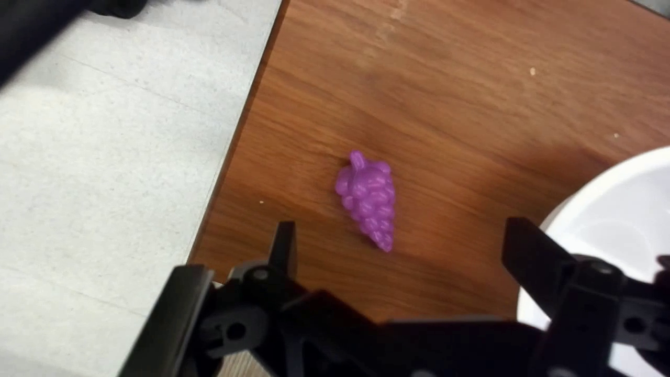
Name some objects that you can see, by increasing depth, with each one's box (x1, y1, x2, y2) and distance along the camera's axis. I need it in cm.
purple toy grape bunch: [336, 150, 395, 252], 26.4 cm
white bowl: [517, 147, 670, 377], 30.7 cm

